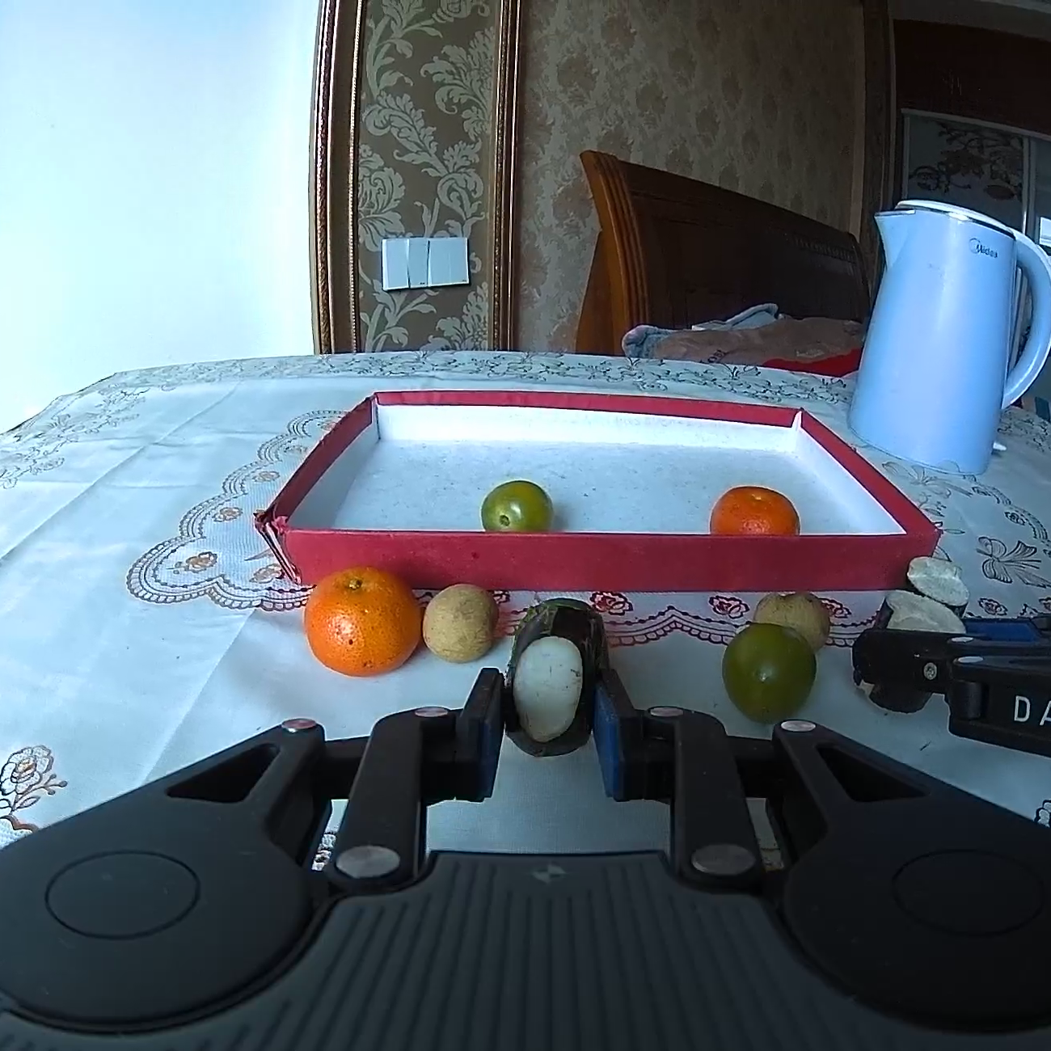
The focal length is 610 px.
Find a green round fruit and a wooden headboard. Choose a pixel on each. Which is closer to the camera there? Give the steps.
Green round fruit: at (515, 505), depth ~ 27.8 cm
Wooden headboard: at (685, 253), depth ~ 136.0 cm
Comparison: 27.8 < 136.0
Answer: green round fruit
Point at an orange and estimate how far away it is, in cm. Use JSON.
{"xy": [362, 622], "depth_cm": 19.9}
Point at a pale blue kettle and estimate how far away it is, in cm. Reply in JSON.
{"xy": [933, 385], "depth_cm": 42.7}
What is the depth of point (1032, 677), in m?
0.110
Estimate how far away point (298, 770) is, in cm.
7.9
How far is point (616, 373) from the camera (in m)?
0.628
